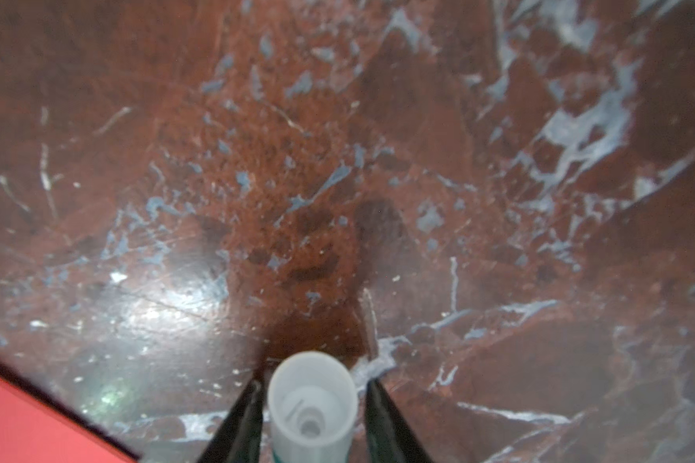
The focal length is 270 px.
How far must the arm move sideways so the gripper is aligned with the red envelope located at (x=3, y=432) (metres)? 0.106 metres to the left to line up with the red envelope located at (x=3, y=432).
